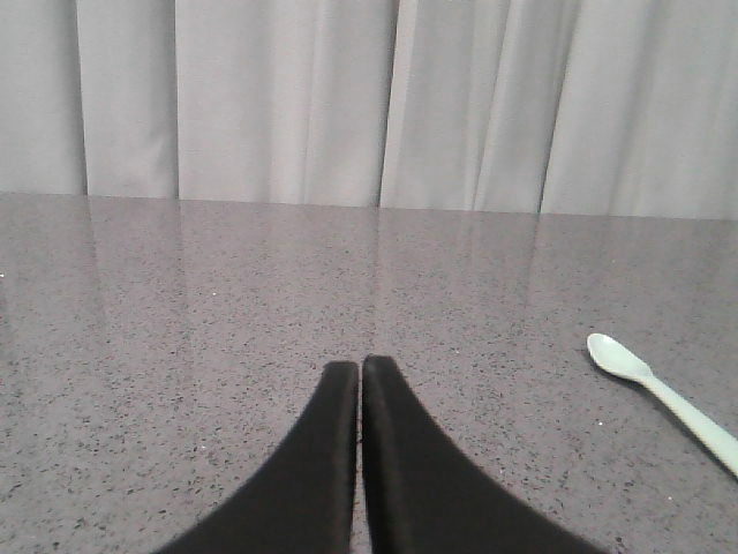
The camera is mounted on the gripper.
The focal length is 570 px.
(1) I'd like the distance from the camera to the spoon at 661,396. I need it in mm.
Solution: 353
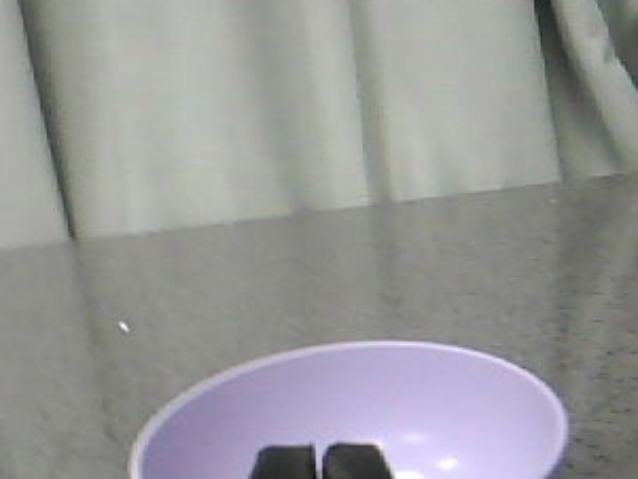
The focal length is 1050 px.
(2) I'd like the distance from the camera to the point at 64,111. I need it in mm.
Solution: 799
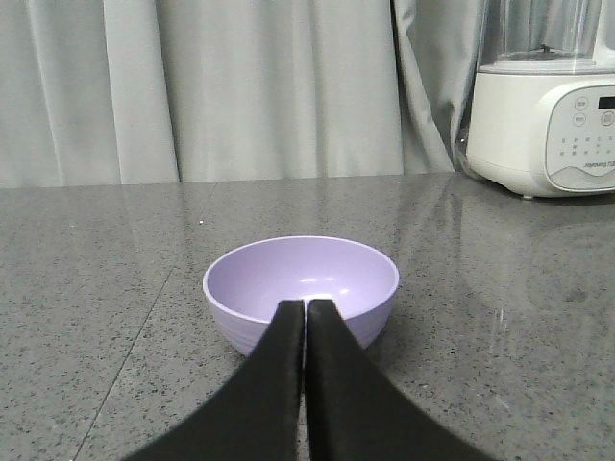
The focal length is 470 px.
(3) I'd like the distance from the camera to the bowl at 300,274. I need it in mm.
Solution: 388
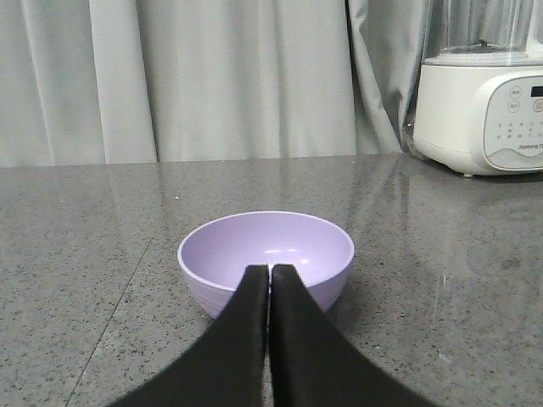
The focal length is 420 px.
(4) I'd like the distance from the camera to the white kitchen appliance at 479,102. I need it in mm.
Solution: 590
